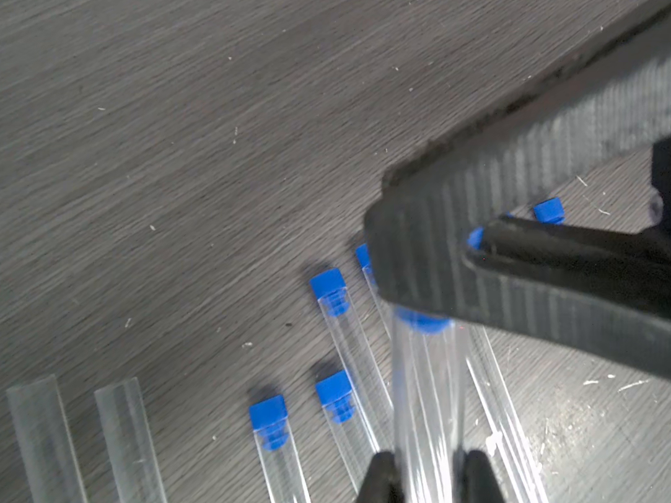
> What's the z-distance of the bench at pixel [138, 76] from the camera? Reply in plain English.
23.8 cm.
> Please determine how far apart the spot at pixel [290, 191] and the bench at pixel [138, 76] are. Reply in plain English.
My estimate is 9.6 cm.
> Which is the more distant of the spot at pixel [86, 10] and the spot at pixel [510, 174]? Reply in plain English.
The spot at pixel [86, 10] sits farther back.
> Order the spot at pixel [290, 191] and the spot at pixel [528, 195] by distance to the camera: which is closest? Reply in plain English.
The spot at pixel [528, 195] sits closer.
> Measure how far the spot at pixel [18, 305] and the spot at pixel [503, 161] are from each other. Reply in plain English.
Best guess: 22.8 cm.
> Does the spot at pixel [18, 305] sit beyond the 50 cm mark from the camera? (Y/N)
N
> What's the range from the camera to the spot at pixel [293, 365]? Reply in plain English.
Roughly 21.2 cm.
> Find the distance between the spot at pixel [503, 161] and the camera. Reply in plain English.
5.7 cm, roughly.
